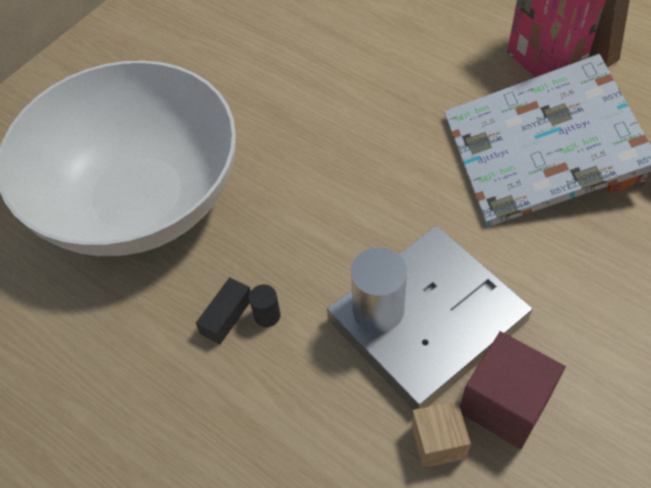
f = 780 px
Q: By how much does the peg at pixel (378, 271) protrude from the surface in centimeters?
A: 5.7 cm
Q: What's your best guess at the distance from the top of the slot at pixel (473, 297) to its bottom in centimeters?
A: 0.6 cm
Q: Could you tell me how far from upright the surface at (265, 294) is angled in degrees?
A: 90°
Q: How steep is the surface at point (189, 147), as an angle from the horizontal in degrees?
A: 35°
